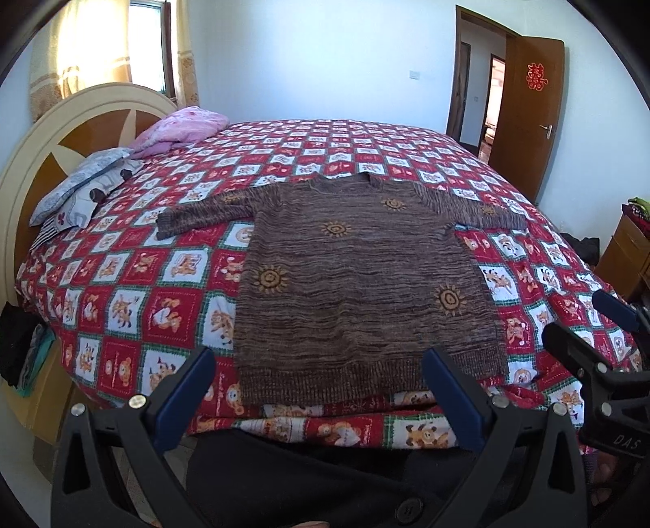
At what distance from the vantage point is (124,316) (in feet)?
0.972

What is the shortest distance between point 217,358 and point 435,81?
2.786m

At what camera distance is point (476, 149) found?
341.7cm

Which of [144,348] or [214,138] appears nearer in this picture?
[144,348]

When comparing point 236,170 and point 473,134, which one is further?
point 473,134

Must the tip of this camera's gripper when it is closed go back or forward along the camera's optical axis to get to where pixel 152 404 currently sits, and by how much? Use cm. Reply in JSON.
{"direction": "back", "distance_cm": 6.8}

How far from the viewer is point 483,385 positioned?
256 millimetres

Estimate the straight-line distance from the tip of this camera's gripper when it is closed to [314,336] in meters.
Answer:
0.178

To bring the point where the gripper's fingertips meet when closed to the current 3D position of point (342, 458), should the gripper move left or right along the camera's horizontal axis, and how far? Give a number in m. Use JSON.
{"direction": "right", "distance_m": 0.026}

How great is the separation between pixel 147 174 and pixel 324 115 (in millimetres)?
1860

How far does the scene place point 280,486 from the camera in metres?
0.176

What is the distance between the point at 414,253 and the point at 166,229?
0.476m

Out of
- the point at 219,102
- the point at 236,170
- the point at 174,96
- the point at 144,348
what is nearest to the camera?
the point at 144,348

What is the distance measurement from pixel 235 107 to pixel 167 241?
2.259m

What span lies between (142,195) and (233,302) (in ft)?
1.907

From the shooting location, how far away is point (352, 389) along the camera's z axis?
0.849ft

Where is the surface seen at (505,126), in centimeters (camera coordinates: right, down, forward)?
(217.0, -173.2, 185.0)

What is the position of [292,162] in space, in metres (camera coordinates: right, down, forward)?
(-0.081, -0.364, 0.729)

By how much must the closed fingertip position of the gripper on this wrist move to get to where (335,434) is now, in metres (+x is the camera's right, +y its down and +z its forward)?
(0.018, 0.129, 0.089)

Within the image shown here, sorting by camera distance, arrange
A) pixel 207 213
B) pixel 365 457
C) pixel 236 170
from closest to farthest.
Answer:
pixel 365 457 < pixel 207 213 < pixel 236 170

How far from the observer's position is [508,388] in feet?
0.827

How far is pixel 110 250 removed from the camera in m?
0.399

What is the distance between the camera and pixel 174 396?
0.228 ft

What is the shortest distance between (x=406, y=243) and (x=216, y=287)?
318 mm

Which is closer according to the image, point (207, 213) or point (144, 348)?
point (144, 348)

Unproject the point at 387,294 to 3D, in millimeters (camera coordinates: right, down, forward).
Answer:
(98, 25, 342)

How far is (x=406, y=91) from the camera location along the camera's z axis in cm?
181.2
